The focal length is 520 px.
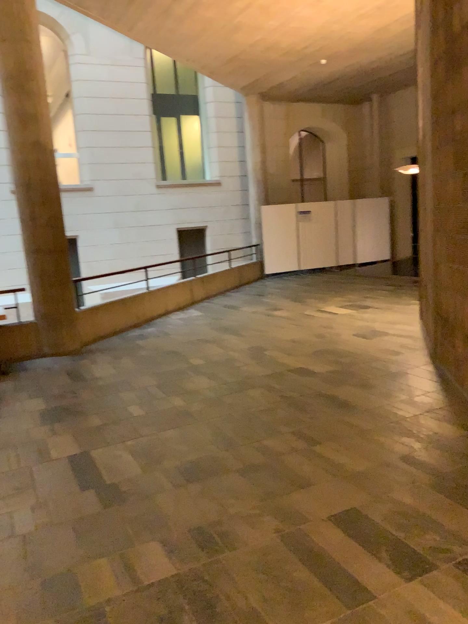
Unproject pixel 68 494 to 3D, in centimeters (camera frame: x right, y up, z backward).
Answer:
(-102, -113, -319)

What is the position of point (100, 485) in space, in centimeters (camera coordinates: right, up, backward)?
(-85, -110, -327)

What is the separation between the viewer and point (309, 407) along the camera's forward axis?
434cm

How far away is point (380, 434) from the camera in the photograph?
370cm

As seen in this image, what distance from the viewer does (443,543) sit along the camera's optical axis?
8.03 ft

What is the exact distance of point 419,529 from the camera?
2572 millimetres

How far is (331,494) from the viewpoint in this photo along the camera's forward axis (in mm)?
2947

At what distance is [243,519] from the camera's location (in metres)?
2.77

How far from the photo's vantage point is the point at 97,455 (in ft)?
12.1

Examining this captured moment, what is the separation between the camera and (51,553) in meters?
2.62

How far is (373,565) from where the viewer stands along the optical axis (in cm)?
234

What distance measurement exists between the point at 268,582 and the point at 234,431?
1.71 m

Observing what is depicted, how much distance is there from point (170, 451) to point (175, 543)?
1110 mm

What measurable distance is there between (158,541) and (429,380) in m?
3.00

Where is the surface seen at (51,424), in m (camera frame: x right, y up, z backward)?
(-1.55, -0.96, -4.39)
